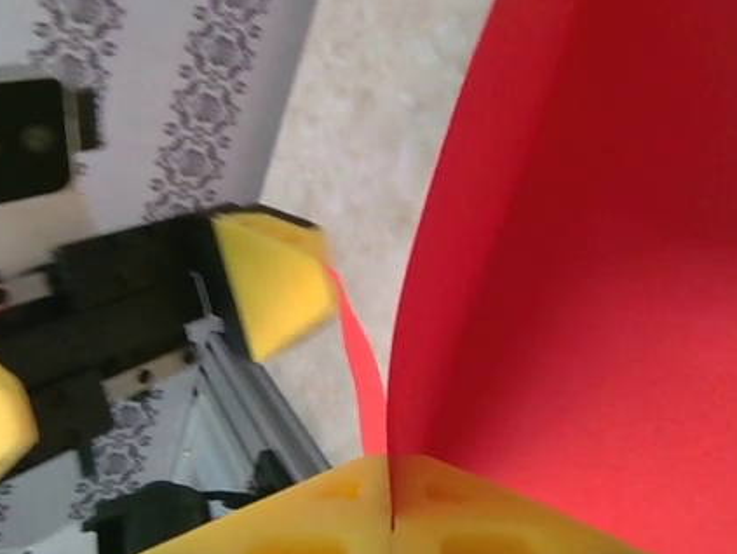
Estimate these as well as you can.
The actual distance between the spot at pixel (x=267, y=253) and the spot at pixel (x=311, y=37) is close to 48.8 cm.
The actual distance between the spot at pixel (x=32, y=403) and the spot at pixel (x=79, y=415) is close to 1.6 cm.
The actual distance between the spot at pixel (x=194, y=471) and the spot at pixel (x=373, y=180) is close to 40.7 cm.
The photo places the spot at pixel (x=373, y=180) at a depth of 52.5 cm.
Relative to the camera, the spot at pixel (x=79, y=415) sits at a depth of 23.7 cm.
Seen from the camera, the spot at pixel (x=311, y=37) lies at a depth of 66.6 cm.
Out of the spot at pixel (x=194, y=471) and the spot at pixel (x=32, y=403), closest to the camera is the spot at pixel (x=32, y=403).
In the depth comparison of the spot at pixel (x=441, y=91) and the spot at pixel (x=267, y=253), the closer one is the spot at pixel (x=267, y=253).
